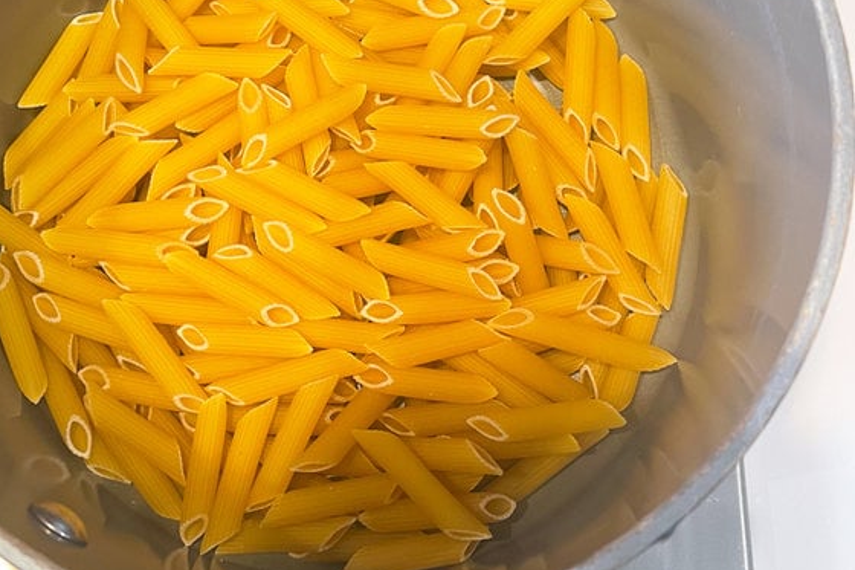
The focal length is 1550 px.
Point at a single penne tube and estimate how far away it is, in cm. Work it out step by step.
Location: (587, 341)
Endpoints: (501, 318), (671, 364)
Size in the image = sqrt((671 - 501)^2 + (364 - 318)^2) = 176 px
True size ≈ 5.1 cm
Distance from the camera = focal length * true size / size in the image = 1550 * 5.1 / 176 = 44.9 cm
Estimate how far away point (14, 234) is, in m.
0.47
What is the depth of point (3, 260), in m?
0.47
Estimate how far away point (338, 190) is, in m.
0.48
